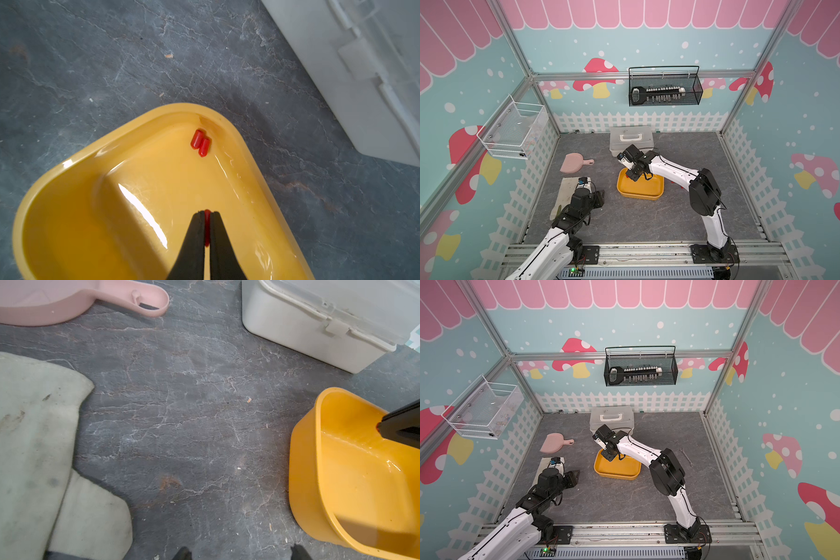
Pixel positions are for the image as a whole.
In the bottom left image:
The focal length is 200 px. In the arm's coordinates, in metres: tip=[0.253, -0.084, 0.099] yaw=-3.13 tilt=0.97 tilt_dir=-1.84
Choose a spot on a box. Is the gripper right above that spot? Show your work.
Box: at (304, 472)
Where the gripper would land: (199, 554)
Error right in the picture ≈ 0.090 m
Error up in the picture ≈ 0.068 m
Picture right, in the arm's axes = (cos(yaw), sin(yaw)) = (cos(-3.13), sin(-3.13)) = (-1.000, -0.012)
Picture up, in the arm's axes = (-sin(yaw), cos(yaw)) = (0.012, -1.000)
Move = error right × picture right + error up × picture up = 0.090 × (-1.000, -0.012) + 0.068 × (0.012, -1.000) = (-0.089, -0.069) m
Target = tip + move = (0.253, -0.084) + (-0.089, -0.069) = (0.164, -0.153) m
Length of the move = √((-0.089)² + (-0.069)²) = 0.113 m
Lined up (within 0.02 m)? 0.113 ≥ 0.02, so no
